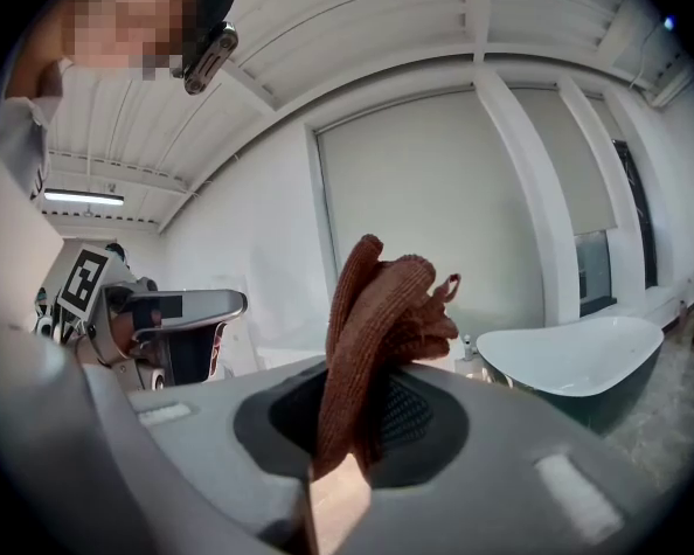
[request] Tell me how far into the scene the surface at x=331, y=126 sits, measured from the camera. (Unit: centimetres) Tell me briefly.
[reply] The surface at x=331, y=126 appears at a camera distance of 142.9 cm.
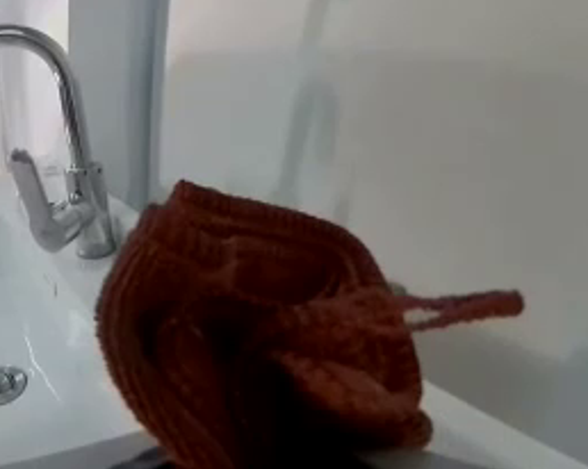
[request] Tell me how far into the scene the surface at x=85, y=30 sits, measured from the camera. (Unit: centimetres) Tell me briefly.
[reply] The surface at x=85, y=30 appears at a camera distance of 49.0 cm.
